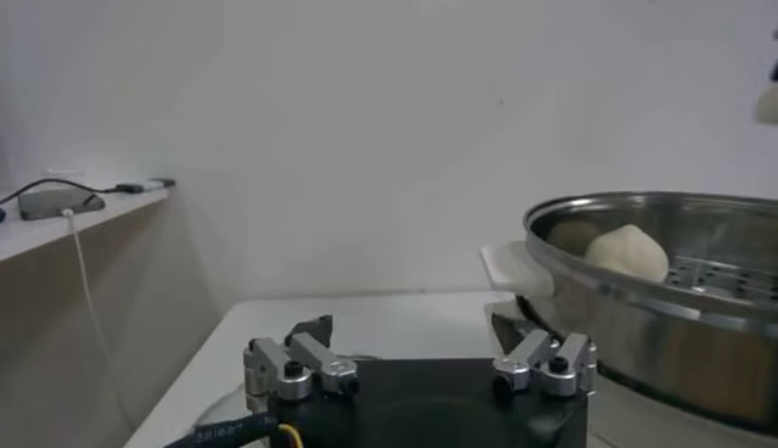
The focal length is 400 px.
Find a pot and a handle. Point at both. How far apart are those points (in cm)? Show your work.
Pot: at (682, 331), depth ≈ 22.0 cm
Handle: at (517, 275), depth ≈ 30.6 cm
Offset in the image plane ≈ 6.9 cm
Depth offset = 30.6 - 22.0 = 8.6 cm
Total distance = √(offset in the image plane² + depth offset²) = √(6.9² + 8.6²) = 11.0 cm
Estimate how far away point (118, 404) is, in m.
0.774
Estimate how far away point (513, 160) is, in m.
0.658
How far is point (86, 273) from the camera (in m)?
0.699
